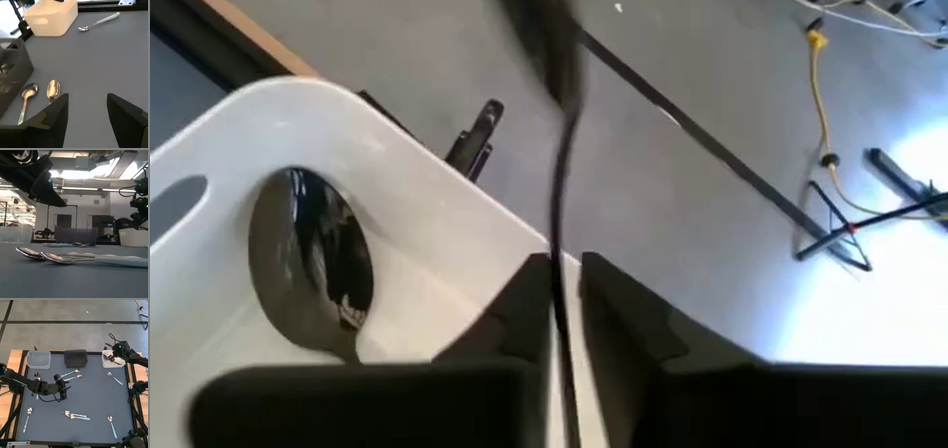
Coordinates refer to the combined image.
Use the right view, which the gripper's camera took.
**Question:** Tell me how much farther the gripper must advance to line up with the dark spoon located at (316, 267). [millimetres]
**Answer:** It's 48 mm.

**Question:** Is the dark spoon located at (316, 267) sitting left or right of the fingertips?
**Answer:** Should be left.

